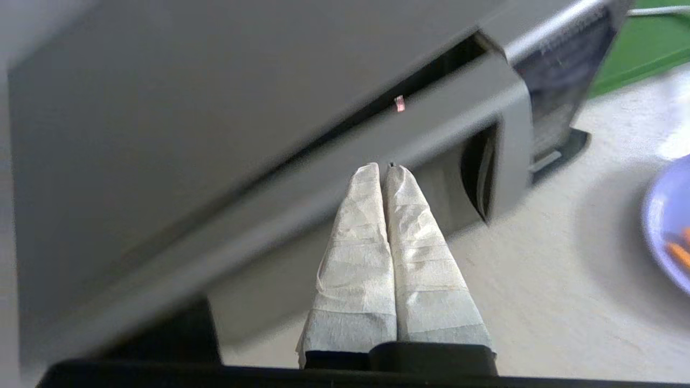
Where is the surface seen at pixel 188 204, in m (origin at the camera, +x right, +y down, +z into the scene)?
(-0.110, 0.006, 0.241)

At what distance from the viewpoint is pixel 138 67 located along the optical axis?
32.4cm

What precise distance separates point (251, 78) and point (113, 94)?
0.512 feet

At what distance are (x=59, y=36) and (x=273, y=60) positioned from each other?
33.0 centimetres

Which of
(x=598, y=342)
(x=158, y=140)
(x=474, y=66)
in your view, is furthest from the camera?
(x=598, y=342)

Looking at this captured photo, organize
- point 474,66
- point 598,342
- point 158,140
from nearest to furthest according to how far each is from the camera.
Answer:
point 474,66, point 158,140, point 598,342

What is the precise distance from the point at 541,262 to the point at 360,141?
32.2 centimetres

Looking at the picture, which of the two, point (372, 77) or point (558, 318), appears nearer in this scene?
point (372, 77)

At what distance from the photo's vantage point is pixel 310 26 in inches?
10.34

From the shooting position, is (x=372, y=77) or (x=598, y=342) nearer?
(x=372, y=77)

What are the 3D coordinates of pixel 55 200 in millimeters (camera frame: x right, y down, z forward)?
(-249, 5, 294)

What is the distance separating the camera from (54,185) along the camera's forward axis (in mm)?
302

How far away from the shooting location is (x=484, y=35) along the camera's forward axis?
20.8 centimetres

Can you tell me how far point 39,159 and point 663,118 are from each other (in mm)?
692

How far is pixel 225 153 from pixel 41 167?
0.21m

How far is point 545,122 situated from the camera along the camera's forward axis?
309 mm

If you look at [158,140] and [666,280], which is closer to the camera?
[158,140]

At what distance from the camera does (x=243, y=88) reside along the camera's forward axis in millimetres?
264

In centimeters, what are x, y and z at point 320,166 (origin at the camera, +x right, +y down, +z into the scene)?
(-1.6, -1.8, 21.9)

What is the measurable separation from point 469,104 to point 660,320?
358 millimetres

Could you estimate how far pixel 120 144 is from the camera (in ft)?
0.95

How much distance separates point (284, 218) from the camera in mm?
220

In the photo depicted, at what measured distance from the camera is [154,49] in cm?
32.5
